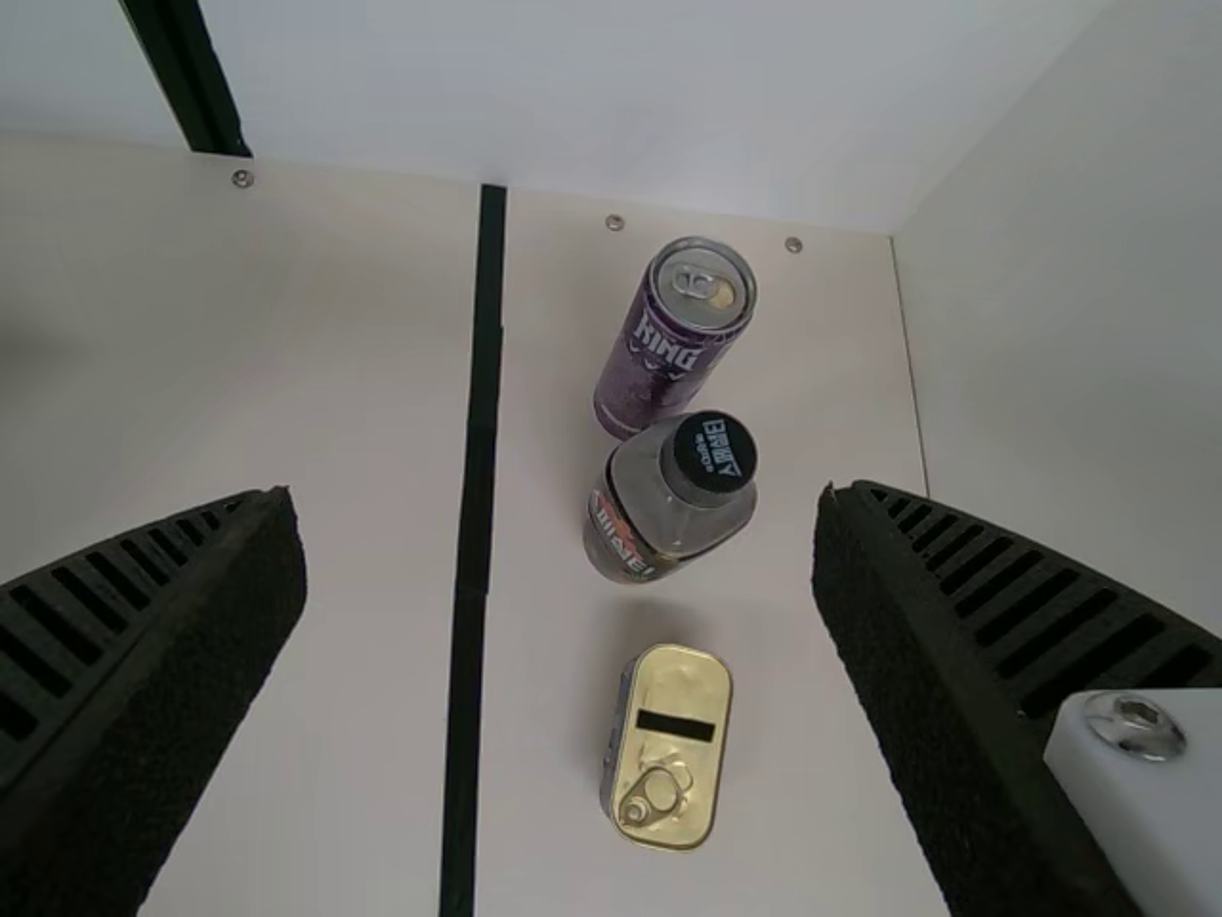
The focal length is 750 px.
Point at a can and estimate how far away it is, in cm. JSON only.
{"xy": [694, 304], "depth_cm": 36.3}
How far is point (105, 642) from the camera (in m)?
0.08
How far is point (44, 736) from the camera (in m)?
0.06
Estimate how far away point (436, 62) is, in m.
0.44
